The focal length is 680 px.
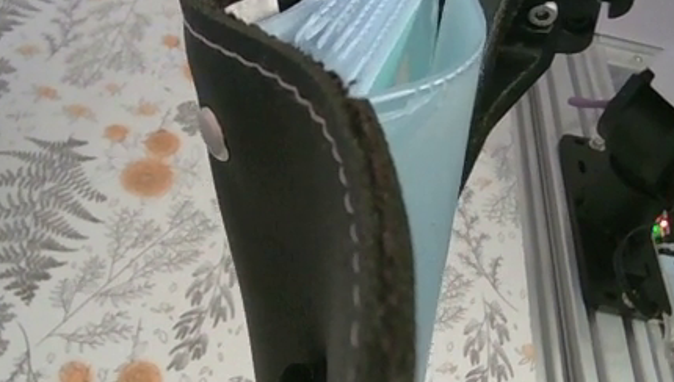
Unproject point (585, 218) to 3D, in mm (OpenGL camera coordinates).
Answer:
(216, -23, -594)

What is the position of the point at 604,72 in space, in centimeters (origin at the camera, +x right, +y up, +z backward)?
(30.9, 13.7, -77.9)

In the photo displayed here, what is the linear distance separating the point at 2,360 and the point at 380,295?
0.43 meters

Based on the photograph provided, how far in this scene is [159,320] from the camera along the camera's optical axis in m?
0.47

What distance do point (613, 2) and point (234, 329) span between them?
360 millimetres

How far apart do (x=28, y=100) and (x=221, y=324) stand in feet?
0.89

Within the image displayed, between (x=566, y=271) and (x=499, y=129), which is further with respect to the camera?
(x=499, y=129)

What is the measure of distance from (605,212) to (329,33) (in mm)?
541

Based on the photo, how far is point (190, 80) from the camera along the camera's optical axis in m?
0.63

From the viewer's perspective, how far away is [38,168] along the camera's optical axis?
53.1 cm

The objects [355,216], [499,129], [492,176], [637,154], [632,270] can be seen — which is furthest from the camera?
[499,129]

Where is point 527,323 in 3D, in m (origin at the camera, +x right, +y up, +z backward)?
(0.146, -0.101, -0.526)

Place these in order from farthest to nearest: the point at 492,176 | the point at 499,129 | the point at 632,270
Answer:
the point at 499,129 > the point at 492,176 > the point at 632,270

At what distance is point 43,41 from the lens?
2.068 ft

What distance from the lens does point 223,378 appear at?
448 millimetres

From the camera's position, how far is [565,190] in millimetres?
633

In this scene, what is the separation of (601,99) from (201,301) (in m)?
0.50

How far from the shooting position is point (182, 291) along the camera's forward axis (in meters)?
0.48

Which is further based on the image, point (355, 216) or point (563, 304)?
point (563, 304)

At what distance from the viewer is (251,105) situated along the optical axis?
0.08m

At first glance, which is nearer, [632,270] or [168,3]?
[632,270]

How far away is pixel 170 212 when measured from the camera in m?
0.53

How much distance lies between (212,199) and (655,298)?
366 mm
